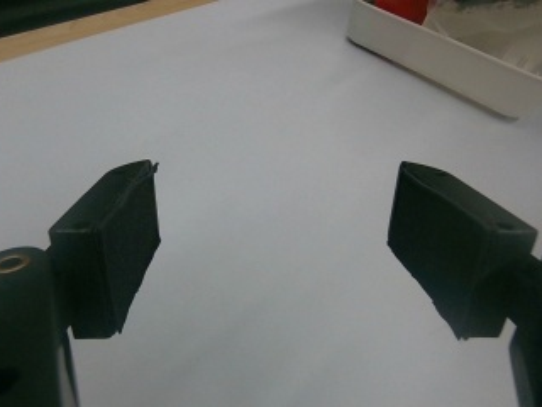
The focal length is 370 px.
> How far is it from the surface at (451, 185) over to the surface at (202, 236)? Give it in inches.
7.0 inches
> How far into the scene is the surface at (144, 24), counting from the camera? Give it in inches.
15.8 inches
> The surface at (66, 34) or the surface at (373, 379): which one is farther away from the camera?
The surface at (66, 34)
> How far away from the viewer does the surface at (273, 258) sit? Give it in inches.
9.5 inches
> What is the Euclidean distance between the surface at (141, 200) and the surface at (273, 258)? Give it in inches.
6.3 inches
